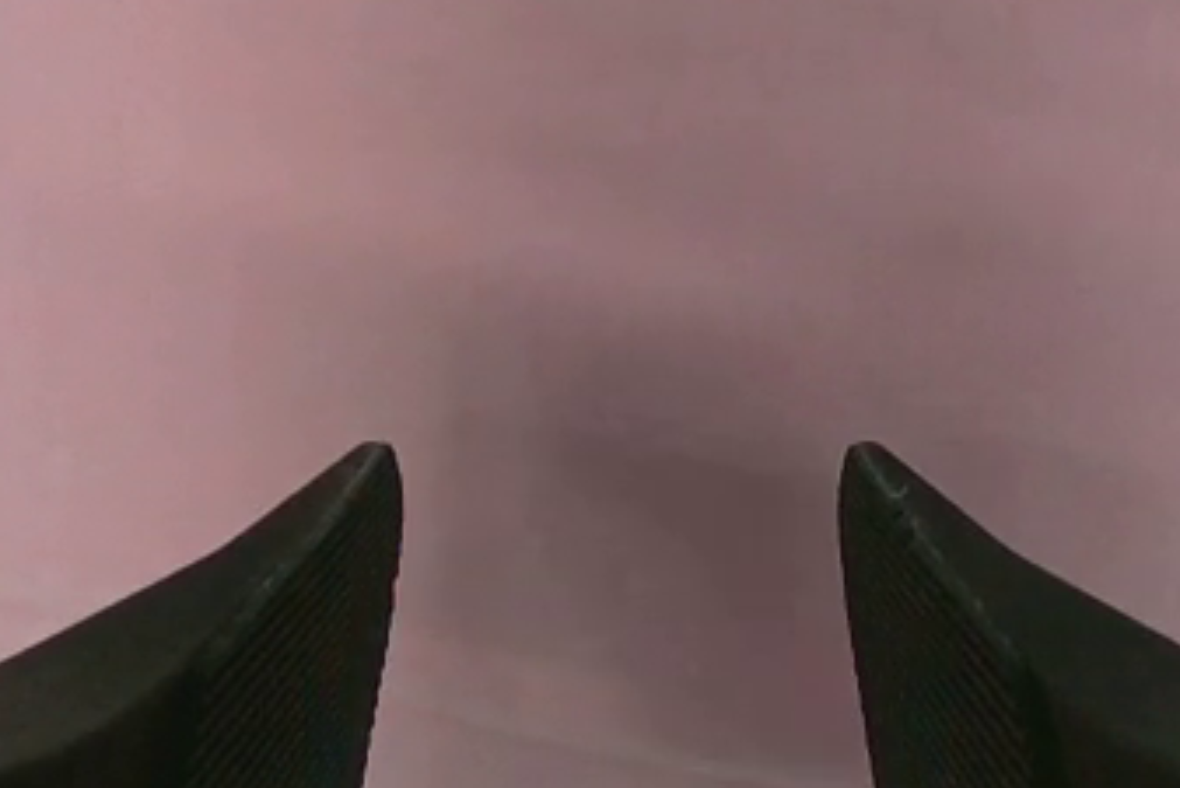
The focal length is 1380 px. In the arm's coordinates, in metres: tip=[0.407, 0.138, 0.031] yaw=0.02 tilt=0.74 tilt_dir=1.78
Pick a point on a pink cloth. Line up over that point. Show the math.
Pink cloth: at (47, 127)
Spot straight below the gripper: (645, 433)
Gap right in the image ≈ -0.077 m
Gap up in the image ≈ 0.037 m
Image right, in the arm's axes = (cos(yaw), sin(yaw)) = (cos(0.02), sin(0.02)) = (1.000, 0.020)
Image up, in the arm's axes = (-sin(yaw), cos(yaw)) = (-0.020, 1.000)
Move = gap right · image right + gap up · image up = -0.077 · (1.000, 0.020) + 0.037 · (-0.020, 1.000) = (-0.078, 0.035) m
Target = tip + move = (0.407, 0.138) + (-0.078, 0.035) = (0.329, 0.173) m
Length of the move = √((-0.078)² + 0.035²) = 0.085 m
Lined up before moving (within 0.02 m)? 0.085 ≥ 0.02, so no
